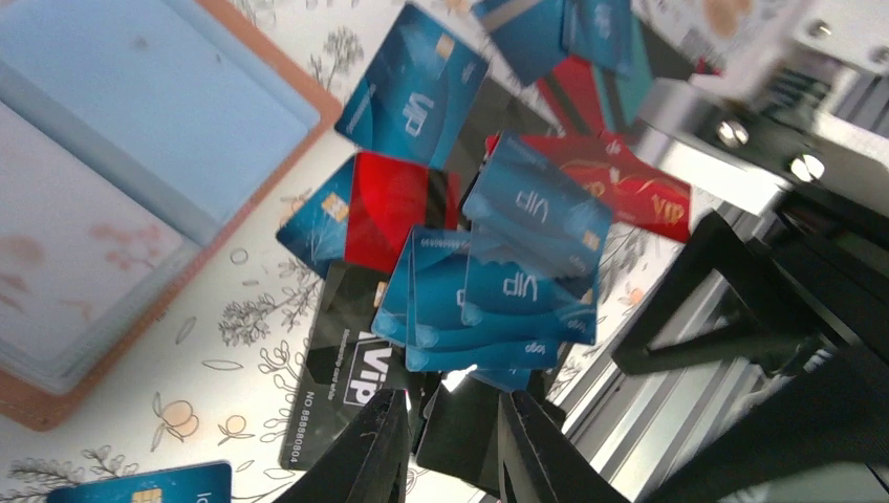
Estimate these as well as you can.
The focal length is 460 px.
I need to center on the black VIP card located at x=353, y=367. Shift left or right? Left.
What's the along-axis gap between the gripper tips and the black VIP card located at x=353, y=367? Roughly 80 mm.
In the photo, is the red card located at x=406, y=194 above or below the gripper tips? Above.
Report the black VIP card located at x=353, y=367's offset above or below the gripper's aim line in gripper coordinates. 54 mm down.
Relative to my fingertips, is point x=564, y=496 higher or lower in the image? Lower.
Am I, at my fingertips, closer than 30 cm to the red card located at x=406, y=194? Yes.
